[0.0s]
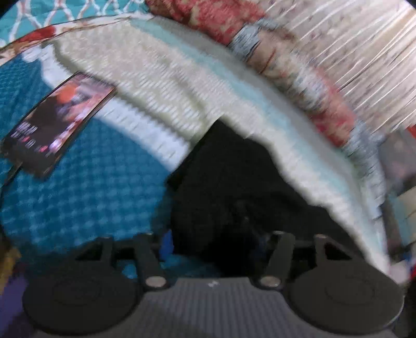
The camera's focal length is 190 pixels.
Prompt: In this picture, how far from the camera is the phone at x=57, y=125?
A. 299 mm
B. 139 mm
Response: B

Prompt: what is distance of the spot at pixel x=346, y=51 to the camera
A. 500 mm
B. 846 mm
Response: B

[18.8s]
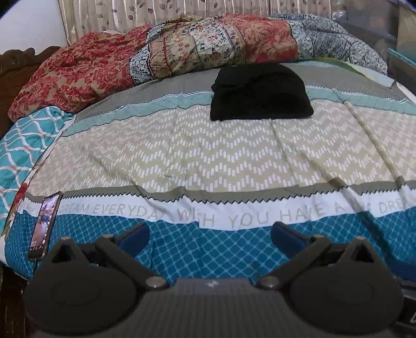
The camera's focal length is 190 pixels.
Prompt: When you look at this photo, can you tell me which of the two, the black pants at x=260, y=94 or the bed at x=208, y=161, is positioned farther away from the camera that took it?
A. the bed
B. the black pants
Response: B

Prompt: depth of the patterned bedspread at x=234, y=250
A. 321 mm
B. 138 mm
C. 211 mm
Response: C

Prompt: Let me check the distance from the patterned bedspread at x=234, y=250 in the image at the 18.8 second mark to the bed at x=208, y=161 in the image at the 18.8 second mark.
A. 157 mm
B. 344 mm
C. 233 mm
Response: A

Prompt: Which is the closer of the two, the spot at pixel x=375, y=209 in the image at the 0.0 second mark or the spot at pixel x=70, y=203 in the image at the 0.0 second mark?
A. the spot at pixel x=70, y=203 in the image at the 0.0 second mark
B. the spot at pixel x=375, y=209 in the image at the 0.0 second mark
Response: A

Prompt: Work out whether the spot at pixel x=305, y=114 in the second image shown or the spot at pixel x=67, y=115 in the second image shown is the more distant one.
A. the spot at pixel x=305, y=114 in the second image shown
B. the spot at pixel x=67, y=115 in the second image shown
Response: B

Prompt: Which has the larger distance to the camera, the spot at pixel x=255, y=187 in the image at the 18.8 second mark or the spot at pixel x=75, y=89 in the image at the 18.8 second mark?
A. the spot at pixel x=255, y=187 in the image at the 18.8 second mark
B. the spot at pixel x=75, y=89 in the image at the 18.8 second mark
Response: B

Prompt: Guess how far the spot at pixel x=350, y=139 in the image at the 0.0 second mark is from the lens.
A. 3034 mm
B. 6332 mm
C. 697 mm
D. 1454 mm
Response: C

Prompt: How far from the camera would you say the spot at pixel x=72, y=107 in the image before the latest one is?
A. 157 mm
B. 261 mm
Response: A

